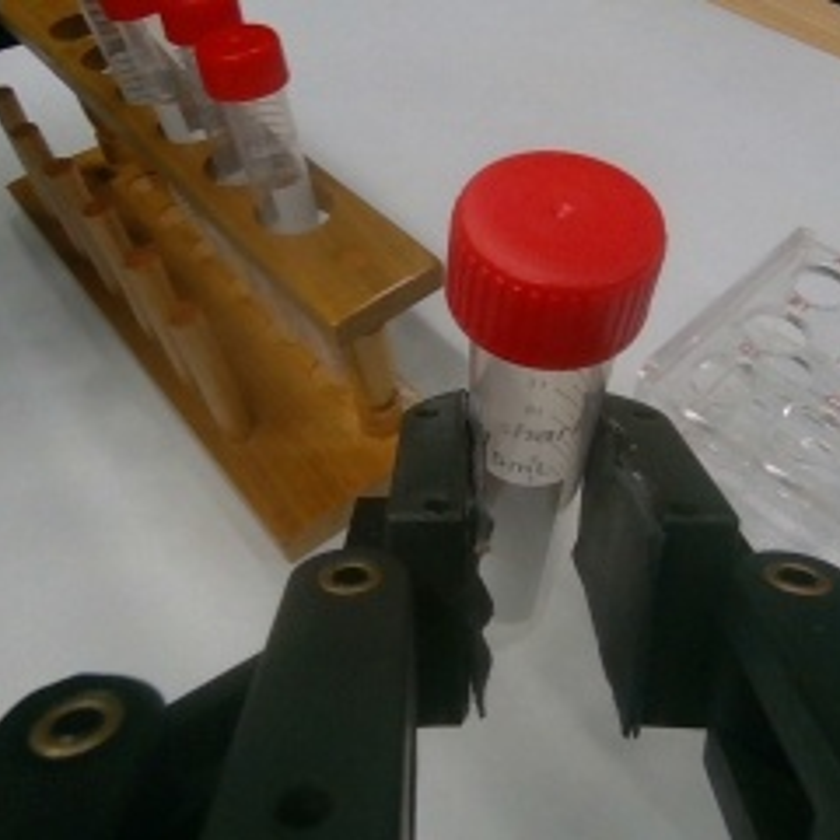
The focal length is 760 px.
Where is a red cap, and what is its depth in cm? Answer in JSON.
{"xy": [554, 225], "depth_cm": 5.9}
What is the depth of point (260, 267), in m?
0.207
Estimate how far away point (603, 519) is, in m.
0.087
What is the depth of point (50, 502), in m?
0.258
